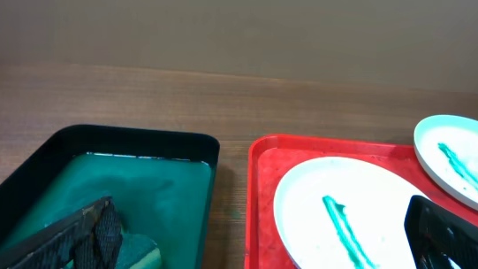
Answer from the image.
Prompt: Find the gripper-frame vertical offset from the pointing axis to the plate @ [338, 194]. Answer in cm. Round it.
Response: 17 centimetres down

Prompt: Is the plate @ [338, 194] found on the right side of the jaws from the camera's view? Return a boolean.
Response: True

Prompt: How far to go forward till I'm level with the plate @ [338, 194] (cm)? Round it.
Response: ~19 centimetres

